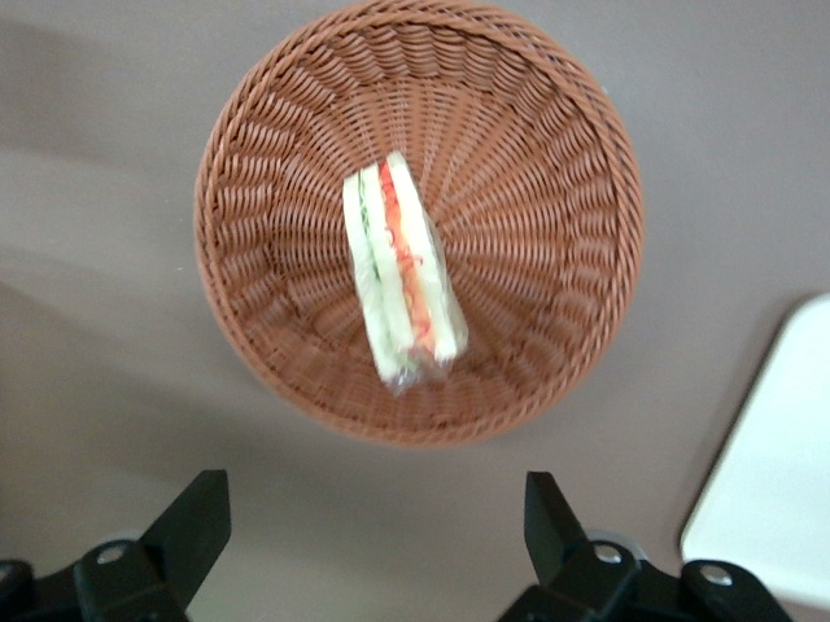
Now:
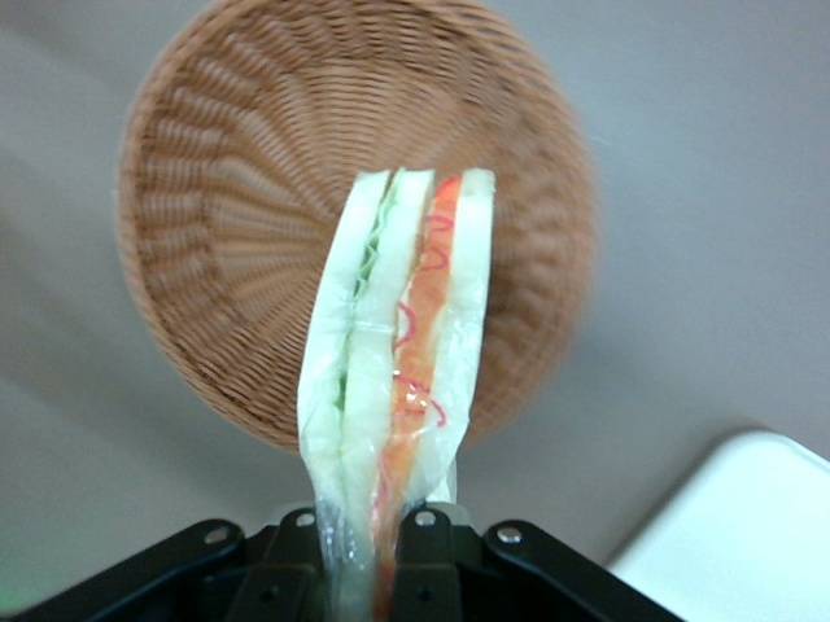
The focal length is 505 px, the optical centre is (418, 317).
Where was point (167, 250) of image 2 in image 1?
[253, 308]
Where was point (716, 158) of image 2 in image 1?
[713, 71]
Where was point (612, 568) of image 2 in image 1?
[726, 459]
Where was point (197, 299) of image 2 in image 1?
[291, 344]
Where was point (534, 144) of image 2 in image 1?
[562, 109]
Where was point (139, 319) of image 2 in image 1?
[234, 381]
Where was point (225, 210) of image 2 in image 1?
[289, 257]
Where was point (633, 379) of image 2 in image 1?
[695, 286]
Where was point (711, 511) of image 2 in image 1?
[798, 379]
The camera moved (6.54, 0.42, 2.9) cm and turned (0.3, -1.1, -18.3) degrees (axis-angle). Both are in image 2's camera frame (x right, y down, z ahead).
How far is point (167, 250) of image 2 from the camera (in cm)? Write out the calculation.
Same point in image 1: (253, 308)
Lens distortion: small
Corrected for the turn = (253, 308) rotated by (-0.3, 1.1, 18.3) degrees = (274, 261)
Disparity in x = 274 - 167 = 107 px
Pixels from centre = 274 - 418 = -144 px
Depth = (focal length · move right - pixels from centre · move ahead) / disparity = (505 · 6.54 - (-144) · 2.9) / 107 = (3302.7 - (-417.6)) / 107 = 3720.3 / 107 = 34.8 cm
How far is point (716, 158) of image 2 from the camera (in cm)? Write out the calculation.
Same point in image 1: (713, 71)
Lens distortion: small
Corrected for the turn = (713, 71) rotated by (-0.3, 1.1, 18.3) degrees = (788, 179)
Disparity in x = 788 - 716 = 72 px
Pixels from centre = 788 - 418 = 370 px
Depth = (focal length · move right - pixels from centre · move ahead) / disparity = (505 · 6.54 - 370 · 2.9) / 72 = (3302.7 - 1073) / 72 = 2229.7 / 72 = 31.0 cm
